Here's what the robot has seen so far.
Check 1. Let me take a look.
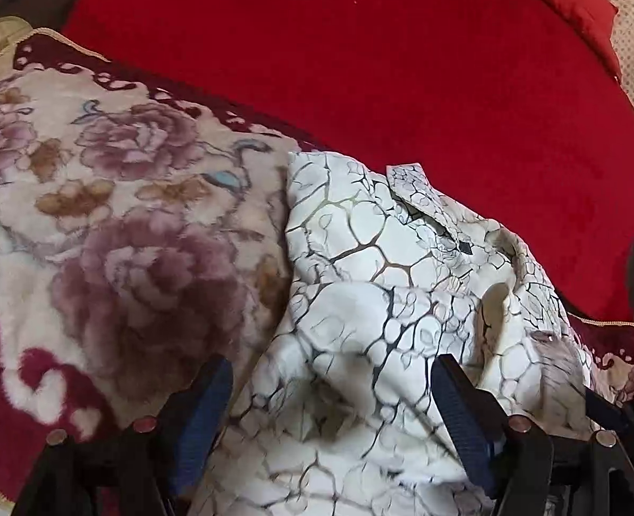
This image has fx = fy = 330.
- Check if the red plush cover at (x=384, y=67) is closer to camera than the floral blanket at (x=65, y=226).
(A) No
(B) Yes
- (A) No
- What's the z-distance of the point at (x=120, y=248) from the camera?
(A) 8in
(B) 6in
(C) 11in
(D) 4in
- (A) 8in
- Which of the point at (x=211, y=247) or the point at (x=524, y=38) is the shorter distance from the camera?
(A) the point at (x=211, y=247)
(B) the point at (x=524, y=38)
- (A) the point at (x=211, y=247)
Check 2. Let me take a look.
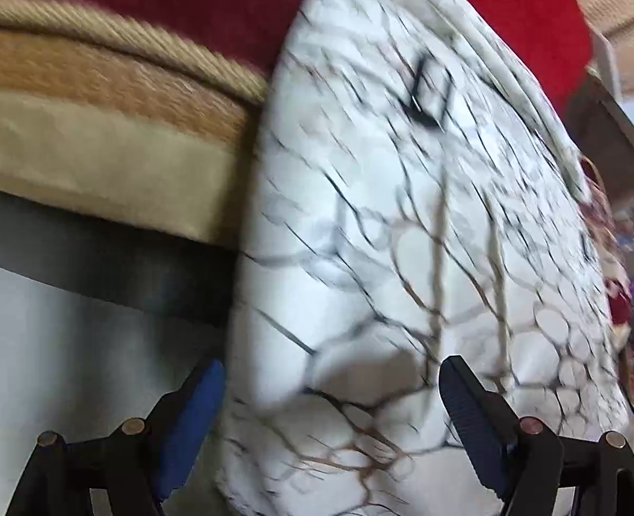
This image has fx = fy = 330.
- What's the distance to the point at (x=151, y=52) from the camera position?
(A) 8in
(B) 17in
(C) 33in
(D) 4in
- (D) 4in
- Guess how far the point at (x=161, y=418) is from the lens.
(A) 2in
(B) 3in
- (B) 3in
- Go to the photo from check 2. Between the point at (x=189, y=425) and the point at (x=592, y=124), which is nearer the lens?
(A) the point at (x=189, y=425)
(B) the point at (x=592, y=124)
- (A) the point at (x=189, y=425)
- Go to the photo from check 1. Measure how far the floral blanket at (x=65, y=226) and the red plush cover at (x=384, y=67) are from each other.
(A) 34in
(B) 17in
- (B) 17in
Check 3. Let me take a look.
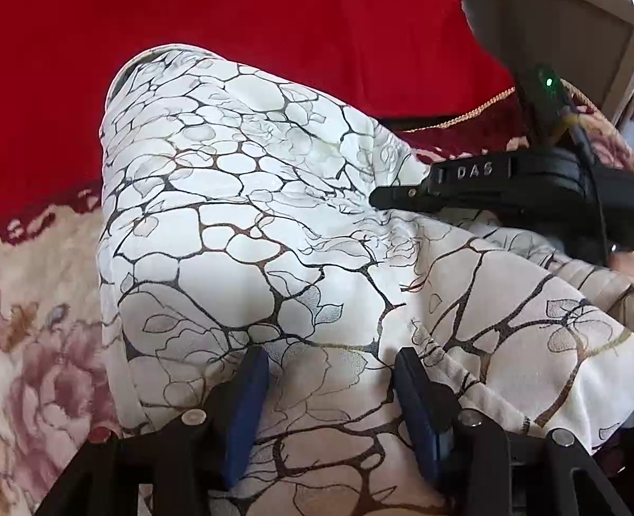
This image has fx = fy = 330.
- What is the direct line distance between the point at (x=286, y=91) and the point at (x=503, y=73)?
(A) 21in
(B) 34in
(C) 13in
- (A) 21in
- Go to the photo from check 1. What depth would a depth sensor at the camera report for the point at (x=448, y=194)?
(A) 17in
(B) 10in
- (A) 17in
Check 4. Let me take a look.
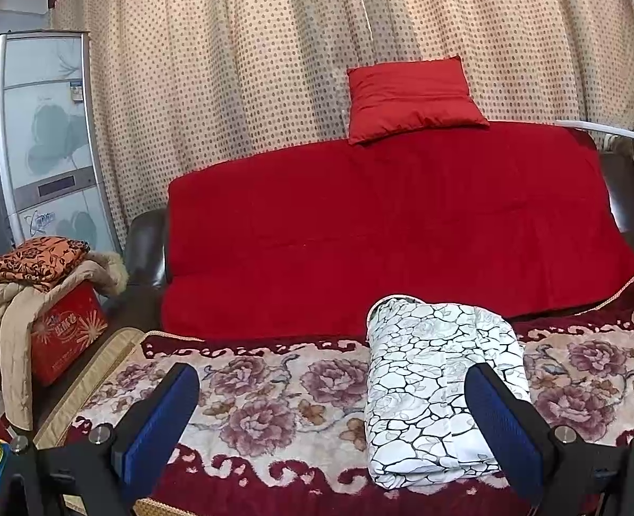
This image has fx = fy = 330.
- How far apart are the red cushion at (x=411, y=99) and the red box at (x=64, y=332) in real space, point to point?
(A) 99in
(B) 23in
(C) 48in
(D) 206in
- (C) 48in
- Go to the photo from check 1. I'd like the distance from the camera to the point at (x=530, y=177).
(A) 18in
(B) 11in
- (A) 18in
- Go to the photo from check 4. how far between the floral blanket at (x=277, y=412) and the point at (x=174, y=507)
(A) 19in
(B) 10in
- (B) 10in
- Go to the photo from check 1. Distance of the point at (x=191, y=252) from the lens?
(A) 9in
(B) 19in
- (A) 9in
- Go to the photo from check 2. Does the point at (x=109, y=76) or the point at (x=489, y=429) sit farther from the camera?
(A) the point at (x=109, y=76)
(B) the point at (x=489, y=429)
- (A) the point at (x=109, y=76)
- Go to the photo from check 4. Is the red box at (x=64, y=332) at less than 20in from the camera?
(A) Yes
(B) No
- (B) No
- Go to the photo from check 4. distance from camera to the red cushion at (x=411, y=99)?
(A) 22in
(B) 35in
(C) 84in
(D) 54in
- (B) 35in
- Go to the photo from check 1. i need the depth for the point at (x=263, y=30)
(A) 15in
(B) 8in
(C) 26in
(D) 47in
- (A) 15in
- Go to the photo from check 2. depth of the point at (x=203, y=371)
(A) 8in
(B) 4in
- (B) 4in
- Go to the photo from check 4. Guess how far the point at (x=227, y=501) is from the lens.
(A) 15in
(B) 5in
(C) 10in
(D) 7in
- (A) 15in
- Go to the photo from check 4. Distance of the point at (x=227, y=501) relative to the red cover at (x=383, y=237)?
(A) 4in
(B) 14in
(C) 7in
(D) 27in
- (D) 27in
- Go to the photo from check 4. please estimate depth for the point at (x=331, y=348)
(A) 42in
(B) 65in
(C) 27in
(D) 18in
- (C) 27in
